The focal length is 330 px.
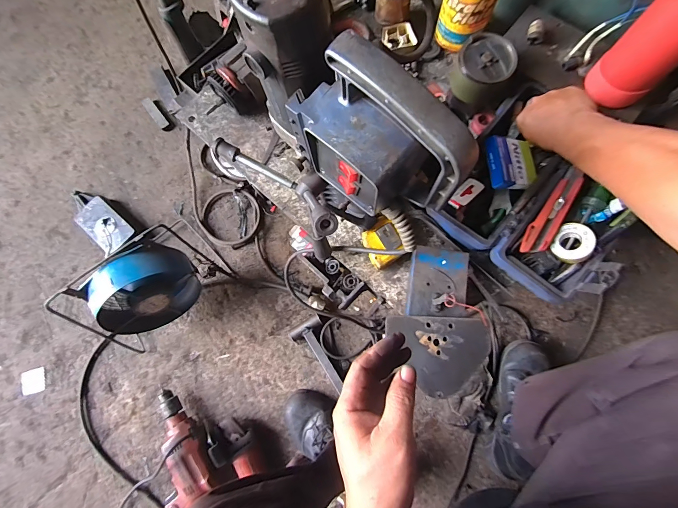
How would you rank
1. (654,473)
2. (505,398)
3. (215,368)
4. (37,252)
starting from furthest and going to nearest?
(37,252), (215,368), (505,398), (654,473)

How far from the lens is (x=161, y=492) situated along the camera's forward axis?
764 mm

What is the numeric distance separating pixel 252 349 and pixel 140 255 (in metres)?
0.338

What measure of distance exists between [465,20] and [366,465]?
651 mm

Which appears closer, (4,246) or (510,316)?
(510,316)

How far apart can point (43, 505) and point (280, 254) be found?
789 millimetres

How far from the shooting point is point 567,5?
0.543 m

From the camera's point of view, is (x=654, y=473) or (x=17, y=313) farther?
(x=17, y=313)

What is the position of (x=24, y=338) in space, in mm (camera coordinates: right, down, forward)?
(-820, 219, 868)

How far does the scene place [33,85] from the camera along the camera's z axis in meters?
1.033

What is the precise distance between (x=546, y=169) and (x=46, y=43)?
1.509 m

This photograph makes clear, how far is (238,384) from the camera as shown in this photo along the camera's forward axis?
0.806m

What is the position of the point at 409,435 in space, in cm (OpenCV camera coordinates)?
(5.6, 14.4, 26.3)

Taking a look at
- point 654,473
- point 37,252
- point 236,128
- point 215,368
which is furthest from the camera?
point 37,252

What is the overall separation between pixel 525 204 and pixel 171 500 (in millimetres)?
926

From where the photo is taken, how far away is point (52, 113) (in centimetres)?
100.2

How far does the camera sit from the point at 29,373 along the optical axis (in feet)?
2.755

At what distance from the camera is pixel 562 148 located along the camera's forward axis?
1.405 feet

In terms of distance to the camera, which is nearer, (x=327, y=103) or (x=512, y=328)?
(x=327, y=103)

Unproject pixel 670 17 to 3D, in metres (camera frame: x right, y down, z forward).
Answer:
(0.378, -0.271, 0.363)

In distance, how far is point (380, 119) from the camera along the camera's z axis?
30.1 cm

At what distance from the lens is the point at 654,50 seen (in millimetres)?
391

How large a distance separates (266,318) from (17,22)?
131.8cm
